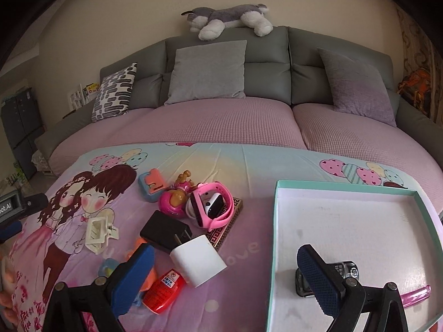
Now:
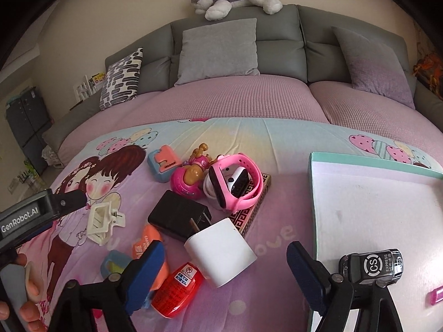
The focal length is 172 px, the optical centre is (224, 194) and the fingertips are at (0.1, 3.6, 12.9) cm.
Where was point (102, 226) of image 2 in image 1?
[98, 237]
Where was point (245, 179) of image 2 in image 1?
[220, 203]
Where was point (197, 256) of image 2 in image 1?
[180, 264]
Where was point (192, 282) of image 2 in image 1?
[175, 284]
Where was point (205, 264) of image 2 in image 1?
[186, 270]
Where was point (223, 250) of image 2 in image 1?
[200, 260]
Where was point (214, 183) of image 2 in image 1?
[194, 206]
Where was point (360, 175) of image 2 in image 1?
[324, 198]
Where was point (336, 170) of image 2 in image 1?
[301, 194]
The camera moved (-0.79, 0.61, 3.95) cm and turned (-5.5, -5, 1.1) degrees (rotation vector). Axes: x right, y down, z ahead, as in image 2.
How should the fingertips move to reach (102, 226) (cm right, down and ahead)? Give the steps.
Match in image 1: (98, 237)
Lens distortion: too large to triangulate
Depth by eye ~ 17.8 cm
Right of the camera ~ -15.7 cm
Down from the camera ~ 4.1 cm
From the fingertips = (right, down, depth) - fingertips = (-15.7, 4.1, 17.8) - (0.1, 3.6, 12.9) = (-15.8, 0.5, 4.9) cm
Between the fingers? no
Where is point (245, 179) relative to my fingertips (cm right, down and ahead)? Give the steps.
Match in image 1: (220, 203)
Lens distortion: small
Corrected for the turn = (220, 203) rotated by (5.5, 5, -1.1) degrees = (235, 186)
Disparity in x = 235 - 245 = -10 px
Pixels from centre = 235 - 224 = 11 px
Depth = (focal length * move right - pixels from centre * move ahead) / disparity = (172 * (-0.79) - 11 * 3.95) / (-10) = (-135.88 - 43.45) / (-10) = -179.33 / (-10) = 17.9 cm
Right of the camera = (x - centre x) * depth / focal length = (245 - 224) * 17.9 / 172 = 2.2 cm
Down from the camera = (y - centre y) * depth / focal length = (179 - 194) * 17.9 / 172 = -1.6 cm
From the fingertips = (right, down, depth) - fingertips = (2.2, -1.6, 17.9) - (0.1, 3.6, 12.9) = (2.1, -5.2, 5.0) cm
Between the fingers? no
